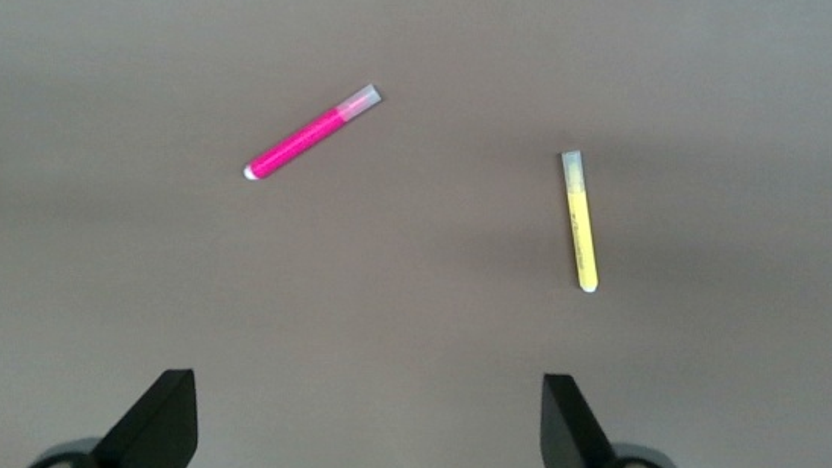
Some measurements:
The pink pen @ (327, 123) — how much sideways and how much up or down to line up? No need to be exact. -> Left 6 cm; up 6 cm.
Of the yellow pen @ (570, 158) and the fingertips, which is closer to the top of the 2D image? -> The yellow pen @ (570, 158).
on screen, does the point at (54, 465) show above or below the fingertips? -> Below.
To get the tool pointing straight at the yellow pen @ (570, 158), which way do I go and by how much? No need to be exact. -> Right 15 cm; up 3 cm.
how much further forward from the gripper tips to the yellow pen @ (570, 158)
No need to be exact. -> 35 cm.
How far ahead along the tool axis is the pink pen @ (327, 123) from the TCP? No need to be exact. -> 34 cm.
